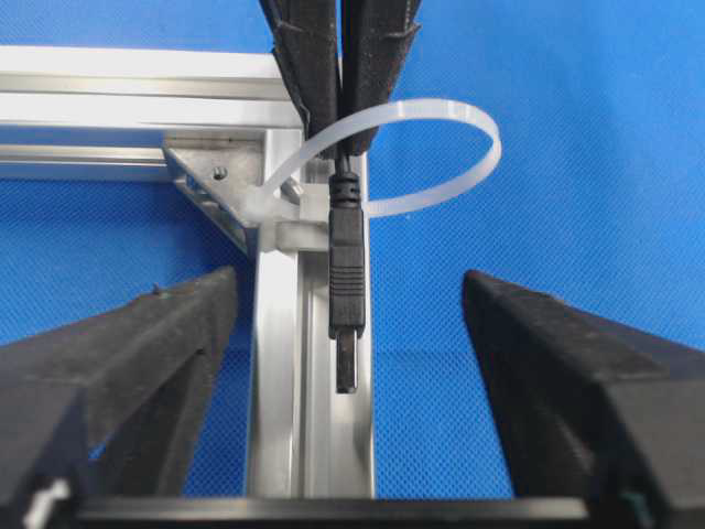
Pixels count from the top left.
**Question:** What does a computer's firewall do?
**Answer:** Filters network traffic

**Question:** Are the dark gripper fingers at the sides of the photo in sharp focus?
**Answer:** No, the dark fingers look blurry.

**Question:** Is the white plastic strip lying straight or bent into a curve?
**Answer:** The white strip is bent into a curved loop.

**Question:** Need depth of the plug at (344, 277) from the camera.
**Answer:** approx. 16.7 centimetres

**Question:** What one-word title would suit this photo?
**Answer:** Connector

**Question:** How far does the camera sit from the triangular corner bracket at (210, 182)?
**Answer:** approx. 19.8 centimetres

